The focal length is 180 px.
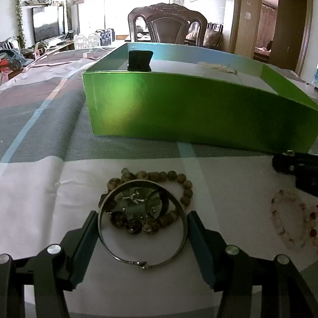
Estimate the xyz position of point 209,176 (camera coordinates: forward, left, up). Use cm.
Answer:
(16.4, -4.7, -1.6)

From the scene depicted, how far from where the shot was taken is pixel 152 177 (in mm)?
154

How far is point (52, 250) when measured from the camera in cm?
6.4

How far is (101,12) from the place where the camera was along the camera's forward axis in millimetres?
4010

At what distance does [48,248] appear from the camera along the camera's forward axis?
0.212 feet

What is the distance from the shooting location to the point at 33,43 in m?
2.69

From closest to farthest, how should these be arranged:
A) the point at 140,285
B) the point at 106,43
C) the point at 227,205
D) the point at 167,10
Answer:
the point at 140,285 < the point at 227,205 < the point at 167,10 < the point at 106,43

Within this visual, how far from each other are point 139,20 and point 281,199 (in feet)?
3.66

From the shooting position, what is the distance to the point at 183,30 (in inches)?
34.30

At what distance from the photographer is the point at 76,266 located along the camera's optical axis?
0.06 meters

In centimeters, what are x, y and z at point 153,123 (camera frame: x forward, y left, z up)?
(17.5, 0.5, 3.5)

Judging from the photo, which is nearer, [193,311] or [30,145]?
[193,311]

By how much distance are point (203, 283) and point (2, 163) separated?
22.8 cm

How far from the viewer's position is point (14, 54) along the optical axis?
6.063ft

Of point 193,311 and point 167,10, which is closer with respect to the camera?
point 193,311

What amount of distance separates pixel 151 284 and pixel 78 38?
512.7cm

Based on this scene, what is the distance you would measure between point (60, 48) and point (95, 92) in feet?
14.63
